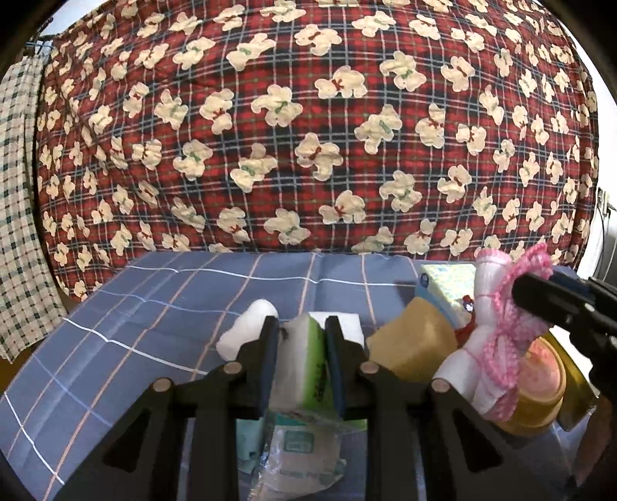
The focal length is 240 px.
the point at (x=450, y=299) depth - 21 cm
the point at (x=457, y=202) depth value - 35 cm
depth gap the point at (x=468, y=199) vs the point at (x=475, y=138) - 6 cm
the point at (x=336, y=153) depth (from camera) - 32 cm
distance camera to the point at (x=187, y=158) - 34 cm
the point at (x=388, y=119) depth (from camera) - 29 cm
